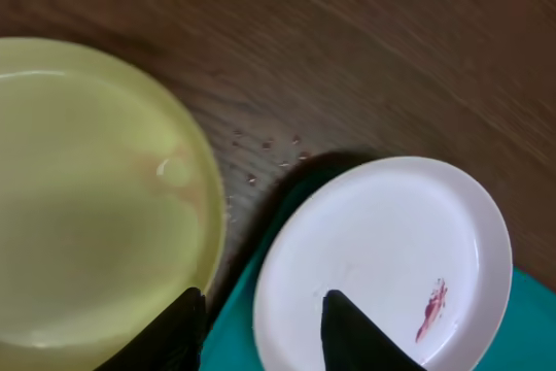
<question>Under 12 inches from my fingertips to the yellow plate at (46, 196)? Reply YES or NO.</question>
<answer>YES</answer>
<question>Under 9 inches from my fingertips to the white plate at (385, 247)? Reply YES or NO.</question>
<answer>YES</answer>
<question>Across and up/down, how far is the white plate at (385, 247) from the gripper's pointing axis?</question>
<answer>right: 3.3 inches; down: 2.7 inches</answer>
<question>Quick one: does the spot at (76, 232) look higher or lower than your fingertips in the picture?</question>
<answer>higher</answer>
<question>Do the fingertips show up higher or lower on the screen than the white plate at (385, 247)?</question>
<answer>lower</answer>
